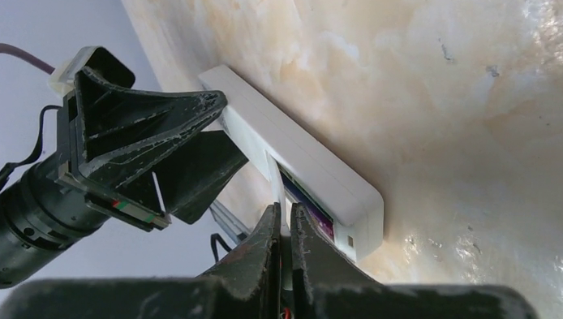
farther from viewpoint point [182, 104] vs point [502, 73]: point [182, 104]
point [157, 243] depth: 63 cm
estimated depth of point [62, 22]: 52 cm
